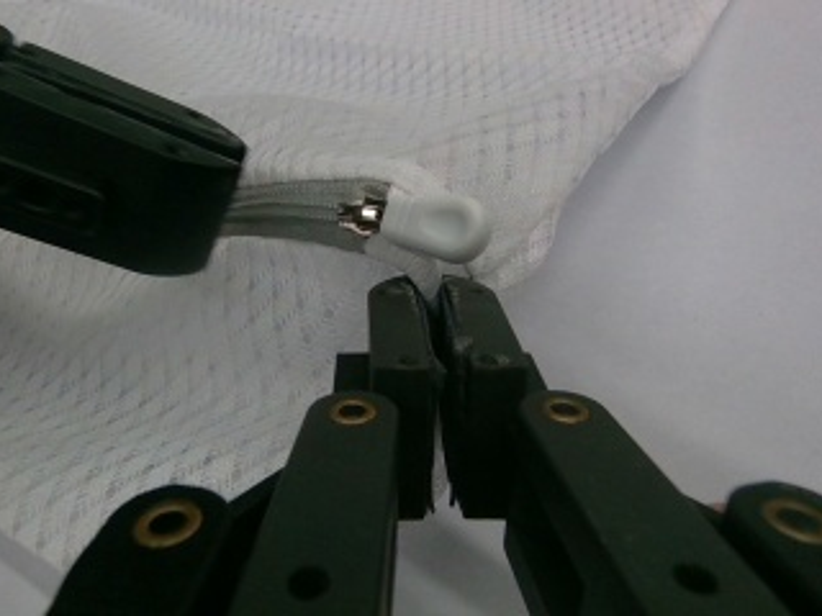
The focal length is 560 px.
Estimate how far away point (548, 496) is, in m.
0.063
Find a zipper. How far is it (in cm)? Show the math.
Location: (332, 211)
Edges: (353, 250), (360, 181)
Size in the image = √((360 − 353)² + (250 − 181)²) = 69 px
Real size ≈ 1.3 cm
Depth = focal length × real size ÷ size in the image = 560 × 1.3 ÷ 69 = 10.6 cm
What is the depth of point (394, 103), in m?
0.211
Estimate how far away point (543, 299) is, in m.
0.157
